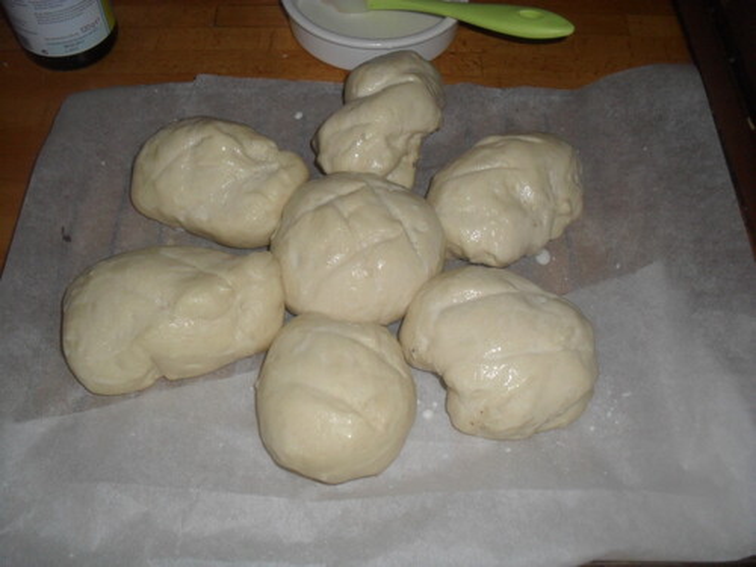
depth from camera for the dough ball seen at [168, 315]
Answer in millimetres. 520 millimetres.
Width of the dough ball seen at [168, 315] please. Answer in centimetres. 6.9 centimetres.
